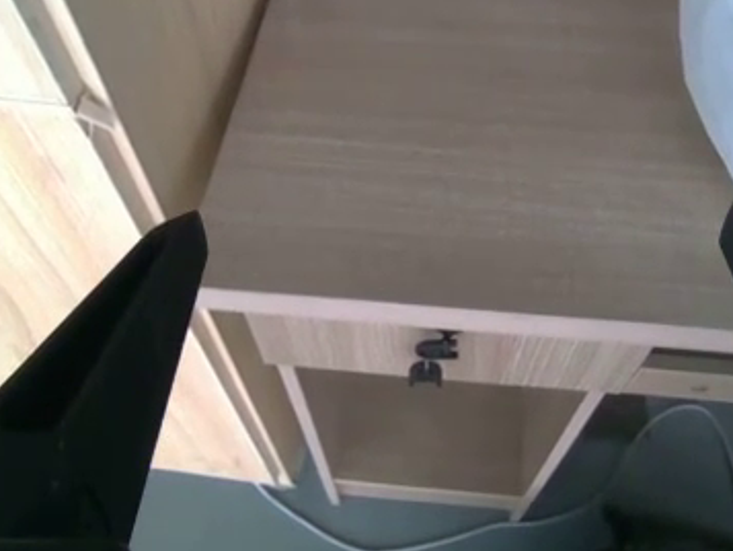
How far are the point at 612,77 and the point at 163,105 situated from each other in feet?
1.102

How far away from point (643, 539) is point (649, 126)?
0.729m

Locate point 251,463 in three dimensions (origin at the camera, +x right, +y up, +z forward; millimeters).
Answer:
(-150, -245, 908)

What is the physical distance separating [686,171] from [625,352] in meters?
0.135

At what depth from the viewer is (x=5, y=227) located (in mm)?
485

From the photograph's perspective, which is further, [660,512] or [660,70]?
[660,512]

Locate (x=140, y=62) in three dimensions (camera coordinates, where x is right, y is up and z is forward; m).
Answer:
(-0.133, 0.125, 0.409)

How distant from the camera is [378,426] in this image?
97.9 cm

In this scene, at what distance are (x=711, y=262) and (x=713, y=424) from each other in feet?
2.527

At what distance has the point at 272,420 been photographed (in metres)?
0.851

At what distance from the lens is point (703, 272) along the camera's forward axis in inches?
16.82

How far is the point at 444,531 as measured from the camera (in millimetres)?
1012

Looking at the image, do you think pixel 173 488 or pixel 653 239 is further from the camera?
pixel 173 488

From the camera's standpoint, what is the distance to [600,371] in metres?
0.505

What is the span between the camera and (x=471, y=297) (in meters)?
0.420

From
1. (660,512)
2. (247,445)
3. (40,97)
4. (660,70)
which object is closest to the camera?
(40,97)

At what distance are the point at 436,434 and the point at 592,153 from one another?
58.3 cm

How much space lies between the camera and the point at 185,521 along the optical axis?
40.91 inches

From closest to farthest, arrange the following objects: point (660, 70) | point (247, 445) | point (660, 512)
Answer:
point (660, 70)
point (247, 445)
point (660, 512)

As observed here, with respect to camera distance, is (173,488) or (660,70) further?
(173,488)

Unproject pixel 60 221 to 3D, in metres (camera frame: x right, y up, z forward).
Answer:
(-0.203, 0.036, 0.464)

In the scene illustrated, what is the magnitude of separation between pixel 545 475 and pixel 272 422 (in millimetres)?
333

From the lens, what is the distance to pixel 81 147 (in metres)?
0.393
